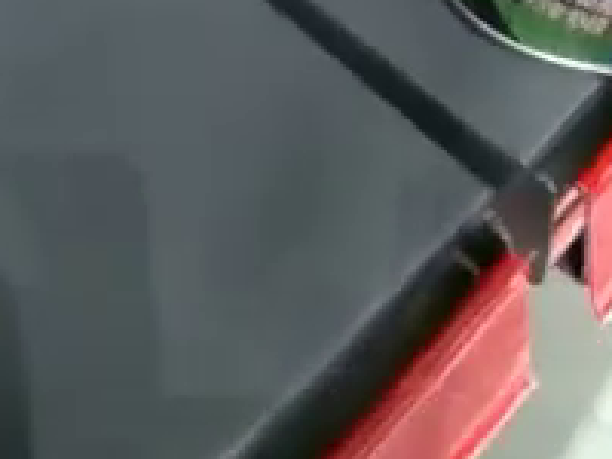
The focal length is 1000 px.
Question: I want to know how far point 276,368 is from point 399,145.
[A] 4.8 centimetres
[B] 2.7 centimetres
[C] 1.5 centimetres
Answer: A

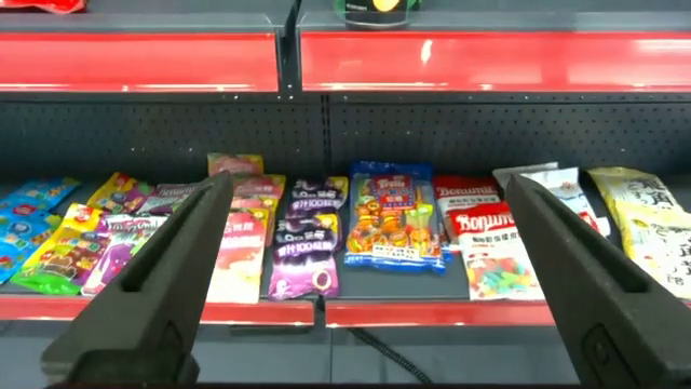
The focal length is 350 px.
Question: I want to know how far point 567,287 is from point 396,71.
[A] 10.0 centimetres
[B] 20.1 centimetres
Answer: B

